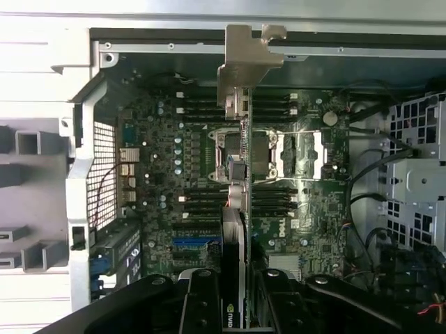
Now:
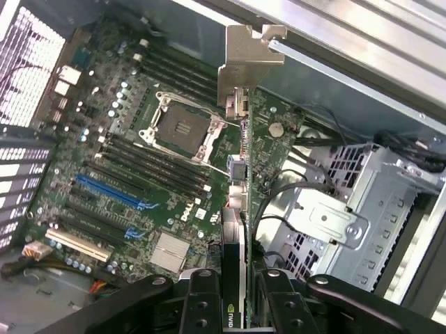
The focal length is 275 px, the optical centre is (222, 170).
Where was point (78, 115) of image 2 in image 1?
[147, 186]
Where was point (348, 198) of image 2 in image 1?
[437, 153]
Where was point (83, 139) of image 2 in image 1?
[163, 206]
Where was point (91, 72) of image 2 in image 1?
[144, 143]
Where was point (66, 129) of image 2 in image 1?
[145, 203]
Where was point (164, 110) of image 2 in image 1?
[223, 146]
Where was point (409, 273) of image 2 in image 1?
out of view
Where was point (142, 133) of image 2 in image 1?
[212, 176]
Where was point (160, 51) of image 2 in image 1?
[195, 95]
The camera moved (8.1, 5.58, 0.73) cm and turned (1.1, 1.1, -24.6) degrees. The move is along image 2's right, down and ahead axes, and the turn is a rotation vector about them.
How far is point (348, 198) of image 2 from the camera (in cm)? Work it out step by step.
Match in image 1: (437, 153)
Lens distortion: small
Corrected for the turn = (437, 153) rotated by (-1.1, -1.1, 24.6) degrees = (416, 247)
Parallax in x = 416 - 348 = 68 px
Pixels from centre = 416 - 222 = 194 px
Depth = (focal length · move right - pixels from centre · move ahead) / parallax = (275 · 8.1 - 194 · 0.73) / 68 = (2227.5 - 141.62) / 68 = 2085.88 / 68 = 30.7 cm
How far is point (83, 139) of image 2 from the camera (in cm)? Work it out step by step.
Match in image 1: (163, 206)
Lens distortion: small
Corrected for the turn = (163, 206) rotated by (-1.1, -1.1, 24.6) degrees = (147, 182)
Parallax in x = 147 - 83 = 64 px
Pixels from centre = 147 - 222 = -75 px
Depth = (focal length · move right - pixels from centre · move ahead) / parallax = (275 · 8.1 - (-75) · 0.73) / 64 = (2227.5 - (-54.75)) / 64 = 2282.25 / 64 = 35.7 cm
